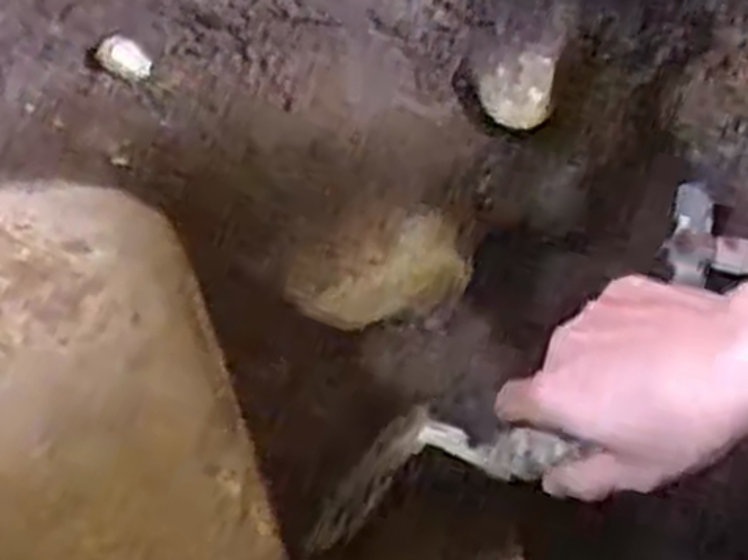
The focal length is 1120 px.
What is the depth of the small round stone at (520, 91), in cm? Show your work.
Edge pixels: (524, 50), (524, 132)
Real size ≈ 4.9 cm
Size in pixels = 132 - 50 = 82 px
Depth = focal length · real size / size in pixels = 1120 · 4.9 / 82 = 66.9 cm
